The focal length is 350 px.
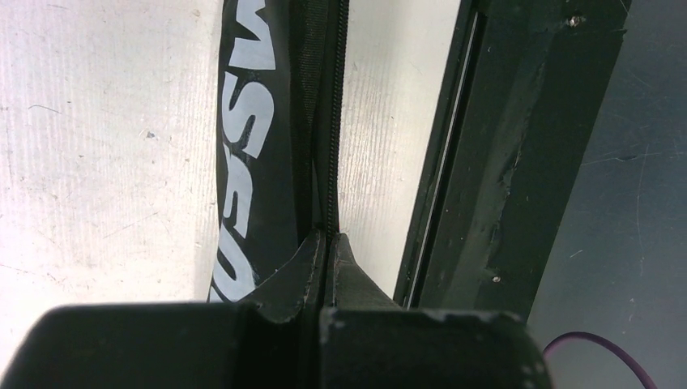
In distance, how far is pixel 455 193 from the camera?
1.068 feet

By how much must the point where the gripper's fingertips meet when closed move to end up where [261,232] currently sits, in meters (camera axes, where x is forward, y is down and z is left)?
(0.007, -0.002, 0.031)

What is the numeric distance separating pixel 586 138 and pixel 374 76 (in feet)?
0.709

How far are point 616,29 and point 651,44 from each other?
0.137ft

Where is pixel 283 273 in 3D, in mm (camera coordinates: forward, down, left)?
(98, 21, 16)

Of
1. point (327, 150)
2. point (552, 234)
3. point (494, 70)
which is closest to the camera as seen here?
point (327, 150)

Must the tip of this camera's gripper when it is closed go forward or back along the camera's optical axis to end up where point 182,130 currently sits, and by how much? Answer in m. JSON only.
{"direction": "forward", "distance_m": 0.116}

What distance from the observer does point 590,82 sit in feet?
1.028

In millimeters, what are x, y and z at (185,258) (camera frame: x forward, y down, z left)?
(296, 51, 132)

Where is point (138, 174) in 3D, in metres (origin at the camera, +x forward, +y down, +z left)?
(0.269, -0.019, 0.157)

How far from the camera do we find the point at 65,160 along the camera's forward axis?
0.840 ft

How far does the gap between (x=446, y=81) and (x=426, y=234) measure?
13.9cm

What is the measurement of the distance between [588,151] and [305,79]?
323mm

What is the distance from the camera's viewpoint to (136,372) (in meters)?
0.030

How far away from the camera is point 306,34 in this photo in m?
0.130

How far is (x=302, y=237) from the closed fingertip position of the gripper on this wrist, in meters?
0.013

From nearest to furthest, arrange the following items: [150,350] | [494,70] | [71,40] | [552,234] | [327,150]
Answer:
[150,350] → [327,150] → [71,40] → [494,70] → [552,234]

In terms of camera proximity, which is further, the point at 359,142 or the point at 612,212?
the point at 612,212

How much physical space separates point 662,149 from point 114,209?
513 mm

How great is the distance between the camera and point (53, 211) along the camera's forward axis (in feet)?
0.870

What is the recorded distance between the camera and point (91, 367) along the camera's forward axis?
3.1 centimetres

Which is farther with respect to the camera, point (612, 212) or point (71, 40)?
point (612, 212)

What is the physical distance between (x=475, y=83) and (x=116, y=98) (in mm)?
281

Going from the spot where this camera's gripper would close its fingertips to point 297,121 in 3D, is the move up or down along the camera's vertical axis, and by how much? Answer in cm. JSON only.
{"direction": "up", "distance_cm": 4.7}

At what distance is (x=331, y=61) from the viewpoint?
0.133m

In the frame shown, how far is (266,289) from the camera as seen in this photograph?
0.086 metres

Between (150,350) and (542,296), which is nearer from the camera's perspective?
(150,350)
